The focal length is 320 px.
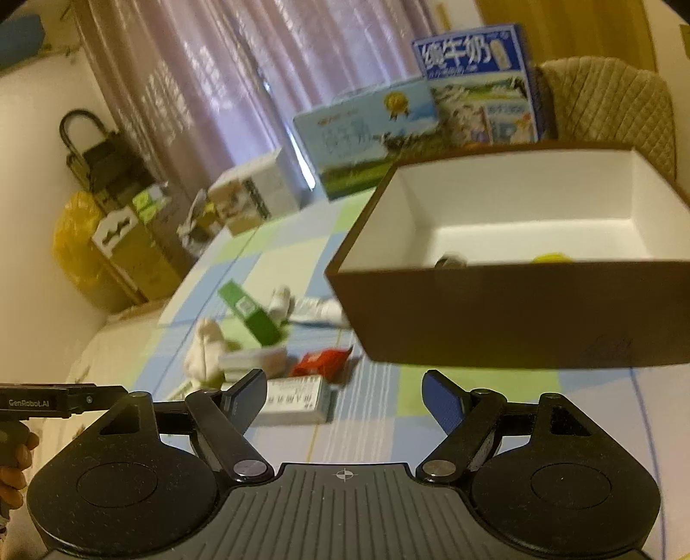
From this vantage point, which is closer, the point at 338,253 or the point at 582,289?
the point at 582,289

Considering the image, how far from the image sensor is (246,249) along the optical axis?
665 mm

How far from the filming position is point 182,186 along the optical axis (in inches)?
69.63

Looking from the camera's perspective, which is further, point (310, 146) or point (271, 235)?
point (271, 235)

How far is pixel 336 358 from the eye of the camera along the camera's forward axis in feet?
1.055

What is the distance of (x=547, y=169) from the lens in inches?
12.96

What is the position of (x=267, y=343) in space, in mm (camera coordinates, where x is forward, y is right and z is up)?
(406, -99, -58)

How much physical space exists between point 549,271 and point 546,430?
148 millimetres

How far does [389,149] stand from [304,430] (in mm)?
543

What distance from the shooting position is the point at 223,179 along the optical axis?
27.16 inches

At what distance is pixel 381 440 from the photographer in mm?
259

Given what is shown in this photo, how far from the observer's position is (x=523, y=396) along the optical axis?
0.236m

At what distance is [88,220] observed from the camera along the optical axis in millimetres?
1226

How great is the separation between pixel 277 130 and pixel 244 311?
4.660 ft

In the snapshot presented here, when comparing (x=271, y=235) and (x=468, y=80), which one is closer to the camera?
(x=468, y=80)

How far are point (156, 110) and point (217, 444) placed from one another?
2.084 m

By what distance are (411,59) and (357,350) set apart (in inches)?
55.75

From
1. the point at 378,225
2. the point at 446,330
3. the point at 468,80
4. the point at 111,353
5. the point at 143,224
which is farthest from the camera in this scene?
the point at 143,224

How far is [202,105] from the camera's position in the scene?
4.616 feet

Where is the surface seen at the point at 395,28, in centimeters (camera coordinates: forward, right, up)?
(104.4, 22.5, 119.7)

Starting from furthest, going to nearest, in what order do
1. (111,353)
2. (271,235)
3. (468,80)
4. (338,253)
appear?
(111,353)
(271,235)
(468,80)
(338,253)

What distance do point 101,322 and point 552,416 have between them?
6.558ft

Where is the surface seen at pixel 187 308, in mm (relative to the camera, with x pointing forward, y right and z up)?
(575, -303, -18)
